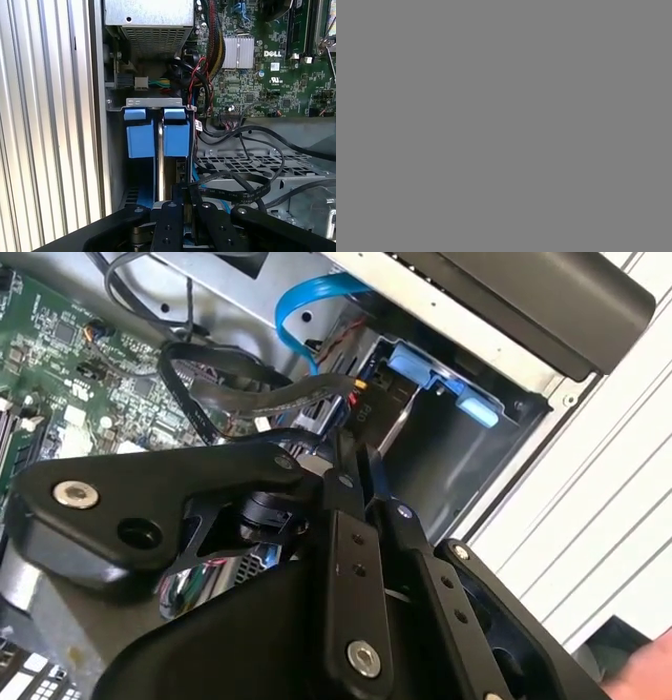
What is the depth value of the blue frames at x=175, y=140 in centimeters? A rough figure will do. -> 17
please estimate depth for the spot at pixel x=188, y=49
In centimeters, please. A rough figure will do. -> 28
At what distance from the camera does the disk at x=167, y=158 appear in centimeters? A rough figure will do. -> 18
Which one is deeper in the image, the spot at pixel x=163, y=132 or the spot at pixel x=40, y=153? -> spot at pixel x=40, y=153
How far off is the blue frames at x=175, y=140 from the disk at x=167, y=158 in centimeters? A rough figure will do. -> 2
